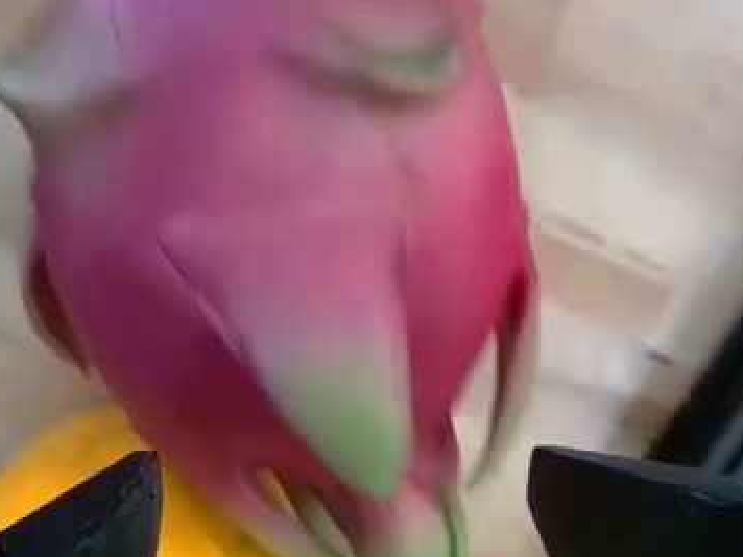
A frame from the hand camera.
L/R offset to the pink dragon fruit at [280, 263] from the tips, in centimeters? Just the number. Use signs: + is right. -1.1
